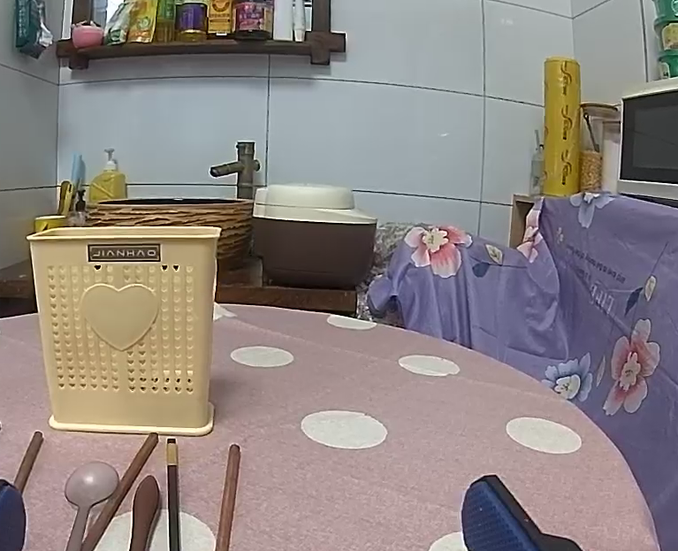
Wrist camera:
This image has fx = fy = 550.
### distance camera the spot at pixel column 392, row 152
1.449 m.

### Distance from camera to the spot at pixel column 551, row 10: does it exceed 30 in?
Yes.

